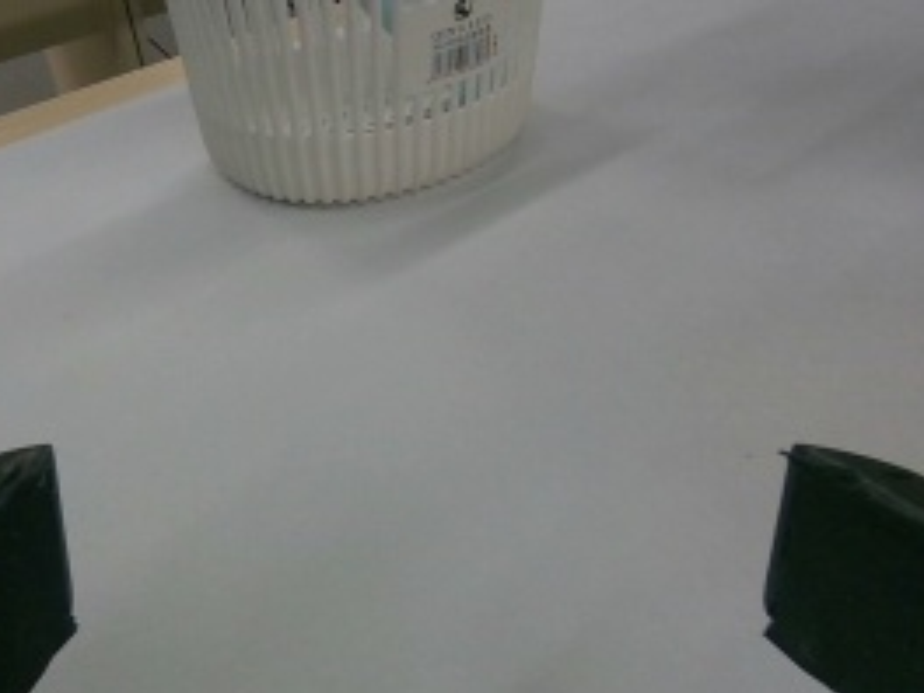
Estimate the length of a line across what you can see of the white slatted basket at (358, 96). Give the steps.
True span ≈ 13.6 cm
Edge pixels: (194, 101), (526, 101)
Span in the image = 526 - 194 = 332 px
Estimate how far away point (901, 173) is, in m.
0.310
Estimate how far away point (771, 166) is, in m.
0.321
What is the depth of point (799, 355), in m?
0.236
